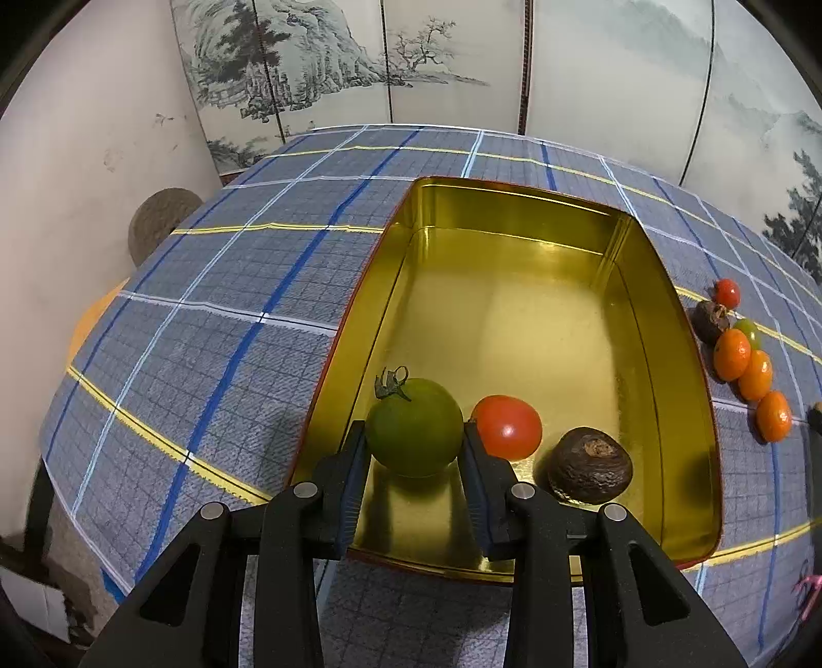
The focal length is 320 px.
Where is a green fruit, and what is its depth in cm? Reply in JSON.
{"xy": [415, 421], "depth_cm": 10.1}
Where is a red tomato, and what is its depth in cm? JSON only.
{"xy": [509, 427], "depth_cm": 12.3}
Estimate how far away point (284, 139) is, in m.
1.044
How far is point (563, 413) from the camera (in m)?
0.153
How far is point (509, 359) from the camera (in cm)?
17.4
